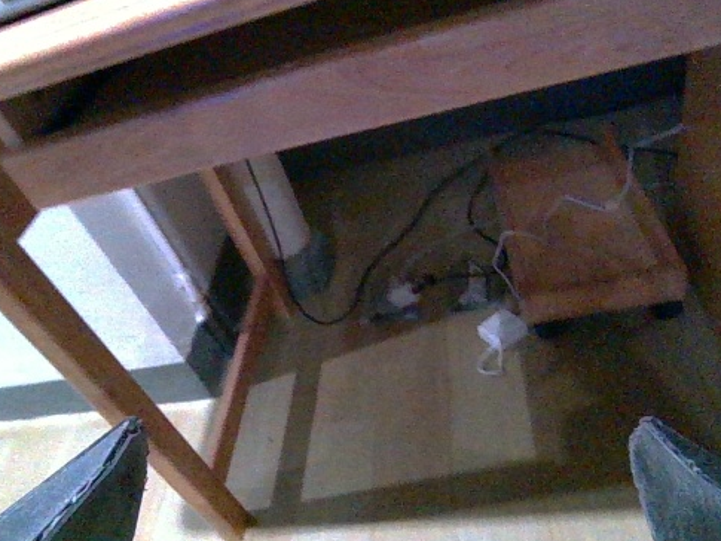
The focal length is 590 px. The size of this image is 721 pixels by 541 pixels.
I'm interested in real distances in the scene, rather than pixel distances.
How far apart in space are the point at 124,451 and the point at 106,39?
30.5 centimetres

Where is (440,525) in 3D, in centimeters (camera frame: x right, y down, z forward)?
(11.6, 36.7, 83.4)

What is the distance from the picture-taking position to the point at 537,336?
40.22 inches

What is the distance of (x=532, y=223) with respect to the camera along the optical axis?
1.096 meters

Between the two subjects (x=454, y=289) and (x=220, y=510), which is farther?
(x=454, y=289)

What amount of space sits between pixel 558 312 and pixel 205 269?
2.076 feet

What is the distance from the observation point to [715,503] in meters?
0.080

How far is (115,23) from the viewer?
32.8 cm

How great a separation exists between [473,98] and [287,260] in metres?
0.911

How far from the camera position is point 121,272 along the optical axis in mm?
912

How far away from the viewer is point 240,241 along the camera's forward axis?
1.104 m

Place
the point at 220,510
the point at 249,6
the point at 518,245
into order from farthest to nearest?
the point at 518,245 → the point at 220,510 → the point at 249,6

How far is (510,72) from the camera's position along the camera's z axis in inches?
13.22

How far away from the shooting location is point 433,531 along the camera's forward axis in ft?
2.721

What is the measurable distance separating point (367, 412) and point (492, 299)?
0.318m

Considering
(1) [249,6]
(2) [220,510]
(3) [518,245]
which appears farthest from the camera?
(3) [518,245]

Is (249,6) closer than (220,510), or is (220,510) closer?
(249,6)

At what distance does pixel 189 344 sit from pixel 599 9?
911 mm

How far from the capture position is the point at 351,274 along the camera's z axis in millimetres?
1290

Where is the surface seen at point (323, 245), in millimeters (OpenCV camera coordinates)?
(-82, -52, 1303)

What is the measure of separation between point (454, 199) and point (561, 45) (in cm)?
104.7

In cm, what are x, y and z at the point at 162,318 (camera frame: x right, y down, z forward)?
(-34.0, 8.3, 100.1)

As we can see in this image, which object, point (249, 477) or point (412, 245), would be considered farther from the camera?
point (412, 245)
